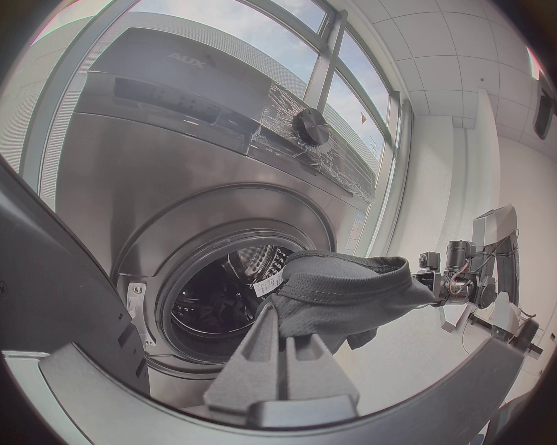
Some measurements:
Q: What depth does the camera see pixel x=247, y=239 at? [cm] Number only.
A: 20.9
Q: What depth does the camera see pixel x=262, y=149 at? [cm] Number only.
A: 17.8
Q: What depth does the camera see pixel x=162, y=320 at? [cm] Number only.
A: 16.5
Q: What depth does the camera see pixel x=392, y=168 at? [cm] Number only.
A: 178.5
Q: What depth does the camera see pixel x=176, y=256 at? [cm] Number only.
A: 16.4
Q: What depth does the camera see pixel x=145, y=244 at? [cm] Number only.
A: 13.8
